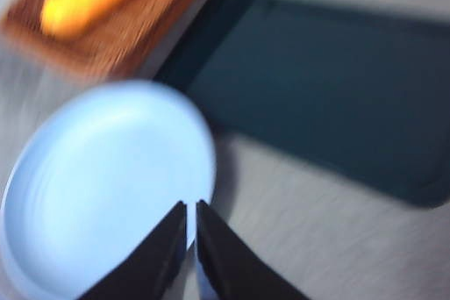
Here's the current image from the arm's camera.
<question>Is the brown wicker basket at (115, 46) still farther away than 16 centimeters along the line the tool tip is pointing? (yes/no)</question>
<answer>yes</answer>
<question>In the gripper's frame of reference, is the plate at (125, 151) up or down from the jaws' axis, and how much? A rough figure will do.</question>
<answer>9 centimeters down</answer>
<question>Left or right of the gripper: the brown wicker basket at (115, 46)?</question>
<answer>left</answer>
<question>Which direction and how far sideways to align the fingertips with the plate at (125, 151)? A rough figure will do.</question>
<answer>6 centimeters to the left</answer>
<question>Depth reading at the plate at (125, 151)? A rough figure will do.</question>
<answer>38 centimeters</answer>
